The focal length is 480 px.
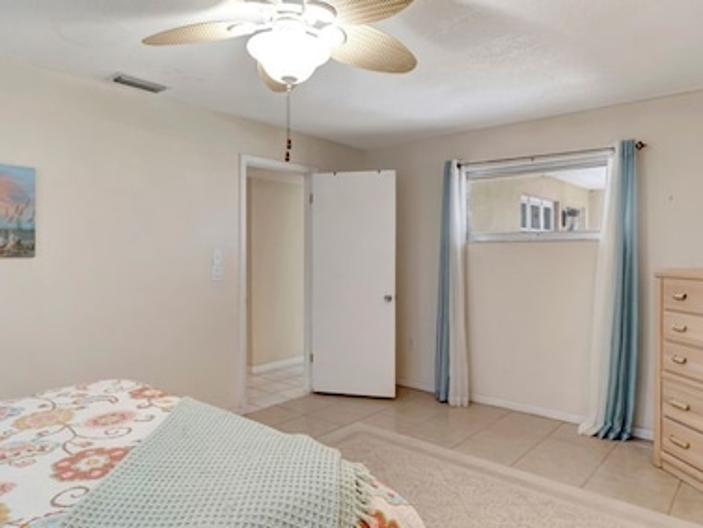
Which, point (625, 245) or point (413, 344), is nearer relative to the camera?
point (625, 245)

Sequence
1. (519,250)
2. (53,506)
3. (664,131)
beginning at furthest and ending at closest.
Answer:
(519,250) > (664,131) > (53,506)

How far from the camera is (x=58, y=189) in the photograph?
2.76 m

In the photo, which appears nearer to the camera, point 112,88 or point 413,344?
point 112,88

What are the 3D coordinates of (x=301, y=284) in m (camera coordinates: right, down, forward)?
(-0.62, 0.24, 5.84)

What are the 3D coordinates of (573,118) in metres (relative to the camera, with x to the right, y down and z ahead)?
(1.64, -1.08, 3.55)

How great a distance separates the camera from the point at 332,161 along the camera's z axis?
179 inches

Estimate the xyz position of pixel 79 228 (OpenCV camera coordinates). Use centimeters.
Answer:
(-163, -22, 285)

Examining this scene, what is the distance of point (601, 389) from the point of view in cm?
342

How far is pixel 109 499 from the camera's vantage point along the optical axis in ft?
3.47

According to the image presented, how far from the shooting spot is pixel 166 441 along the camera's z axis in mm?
1378

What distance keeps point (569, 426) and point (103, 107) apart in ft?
12.7

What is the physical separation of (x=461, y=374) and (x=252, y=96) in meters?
2.73

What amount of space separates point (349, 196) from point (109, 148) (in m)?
2.03

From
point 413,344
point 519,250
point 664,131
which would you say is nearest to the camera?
point 664,131

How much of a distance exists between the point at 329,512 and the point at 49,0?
2183 mm

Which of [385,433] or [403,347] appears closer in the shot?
[385,433]

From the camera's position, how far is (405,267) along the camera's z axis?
463 centimetres

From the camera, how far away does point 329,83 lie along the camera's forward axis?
2.91 m

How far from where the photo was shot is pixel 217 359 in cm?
361

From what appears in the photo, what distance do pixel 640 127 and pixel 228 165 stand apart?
9.59 feet

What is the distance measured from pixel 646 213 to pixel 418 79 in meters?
1.84

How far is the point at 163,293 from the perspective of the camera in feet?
10.8
